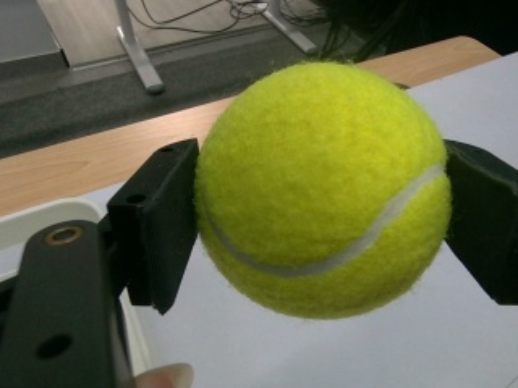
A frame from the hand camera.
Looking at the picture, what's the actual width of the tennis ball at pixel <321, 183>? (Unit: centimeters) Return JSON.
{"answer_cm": 5.4}
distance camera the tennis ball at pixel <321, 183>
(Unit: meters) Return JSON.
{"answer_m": 0.061}
